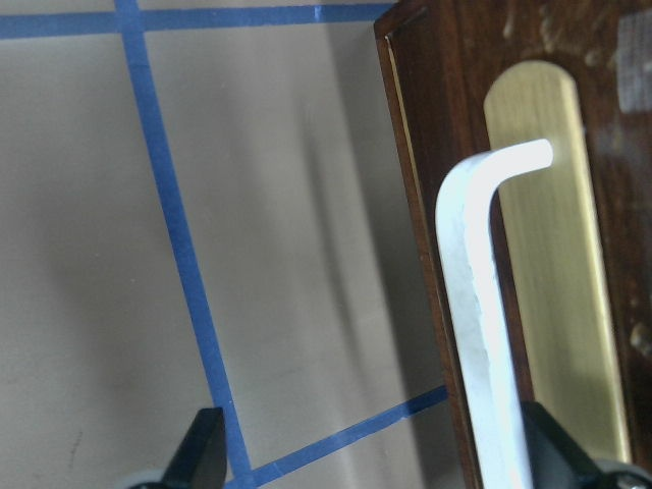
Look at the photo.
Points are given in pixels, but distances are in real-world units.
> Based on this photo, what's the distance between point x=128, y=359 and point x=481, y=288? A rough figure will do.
18 cm
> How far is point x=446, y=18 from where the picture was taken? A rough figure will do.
22 cm
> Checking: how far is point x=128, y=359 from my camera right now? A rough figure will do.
24 cm
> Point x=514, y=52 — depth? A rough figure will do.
19 cm
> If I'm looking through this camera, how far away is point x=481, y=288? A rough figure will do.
14 cm
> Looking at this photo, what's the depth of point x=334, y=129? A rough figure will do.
28 cm
